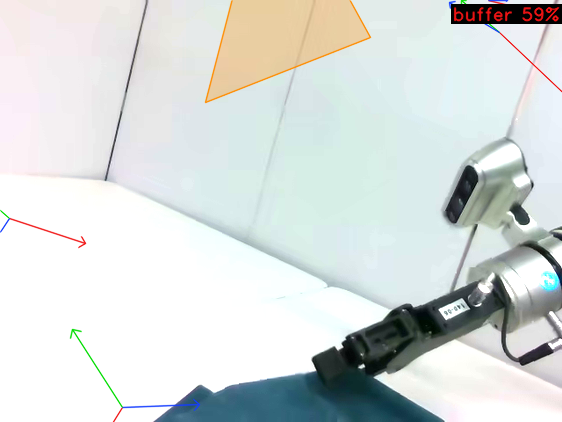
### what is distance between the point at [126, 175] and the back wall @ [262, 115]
About 362 mm

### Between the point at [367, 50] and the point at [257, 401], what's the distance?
About 649 mm

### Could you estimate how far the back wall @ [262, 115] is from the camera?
About 1006 mm

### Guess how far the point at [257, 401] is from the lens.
About 447 mm

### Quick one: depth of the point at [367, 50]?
About 903 mm

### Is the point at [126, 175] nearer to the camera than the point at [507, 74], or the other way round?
The point at [507, 74]

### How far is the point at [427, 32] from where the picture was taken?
About 853 mm

